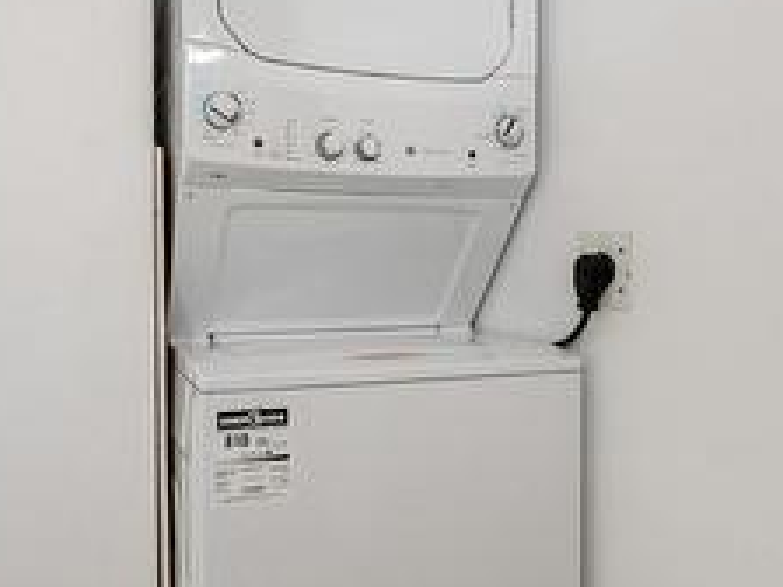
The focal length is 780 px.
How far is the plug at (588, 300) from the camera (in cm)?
139.1
